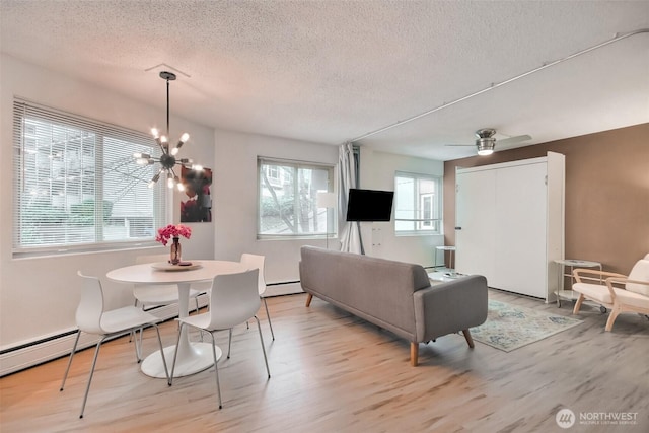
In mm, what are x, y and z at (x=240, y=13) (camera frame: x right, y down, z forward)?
(-538, -1304, 1873)

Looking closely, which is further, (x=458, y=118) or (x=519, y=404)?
(x=458, y=118)

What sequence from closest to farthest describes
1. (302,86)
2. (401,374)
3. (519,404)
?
(519,404) → (401,374) → (302,86)

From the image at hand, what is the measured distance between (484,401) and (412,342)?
0.65 meters

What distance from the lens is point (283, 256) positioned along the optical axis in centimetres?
483

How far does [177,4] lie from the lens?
1.79m

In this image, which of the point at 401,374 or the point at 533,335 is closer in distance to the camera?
the point at 401,374

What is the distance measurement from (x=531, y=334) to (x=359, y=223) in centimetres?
291

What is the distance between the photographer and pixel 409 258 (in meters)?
6.27

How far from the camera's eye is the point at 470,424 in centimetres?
178

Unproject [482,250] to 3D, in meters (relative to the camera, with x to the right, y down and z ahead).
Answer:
(2.77, 0.61, 5.12)

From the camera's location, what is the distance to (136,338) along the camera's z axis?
299 cm

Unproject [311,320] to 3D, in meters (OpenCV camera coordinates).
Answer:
(-0.15, 1.27, 3.55)

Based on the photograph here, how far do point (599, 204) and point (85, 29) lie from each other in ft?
20.7

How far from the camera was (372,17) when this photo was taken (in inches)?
75.0

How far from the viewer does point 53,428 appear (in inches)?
68.1

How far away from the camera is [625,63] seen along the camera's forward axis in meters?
2.46

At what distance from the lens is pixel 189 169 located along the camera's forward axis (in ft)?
13.0

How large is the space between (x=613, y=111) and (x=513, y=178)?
141cm

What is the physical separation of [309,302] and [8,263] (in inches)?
121

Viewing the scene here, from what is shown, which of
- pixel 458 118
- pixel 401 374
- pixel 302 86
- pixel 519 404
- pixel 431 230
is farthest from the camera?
pixel 431 230

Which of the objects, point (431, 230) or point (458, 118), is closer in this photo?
point (458, 118)

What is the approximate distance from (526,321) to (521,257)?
4.66 feet
